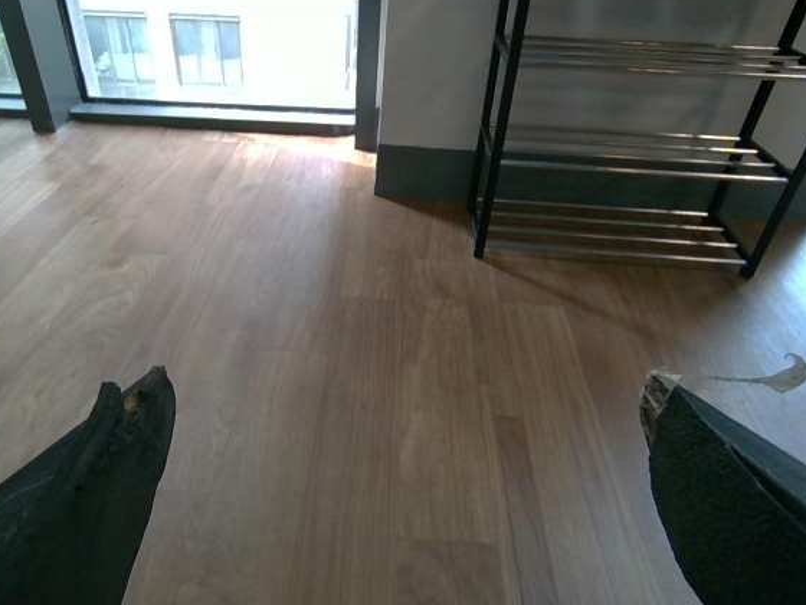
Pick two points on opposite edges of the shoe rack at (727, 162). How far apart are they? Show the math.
Real size ≈ 54.4 cm
Opposite edges: (486, 81), (758, 125)
Size in the image = √((758 - 486)² + (125 - 81)²) = 276 px
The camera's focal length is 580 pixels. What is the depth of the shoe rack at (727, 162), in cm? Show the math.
Distance = focal length · real size / size in the image = 580 · 54.4 / 276 = 114.3 cm
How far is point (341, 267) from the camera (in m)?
1.039
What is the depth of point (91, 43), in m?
1.632
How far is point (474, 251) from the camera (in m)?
1.067
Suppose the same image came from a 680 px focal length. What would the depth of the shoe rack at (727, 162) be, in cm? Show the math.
Distance = focal length · real size / size in the image = 680 · 54.4 / 276 = 134.0 cm
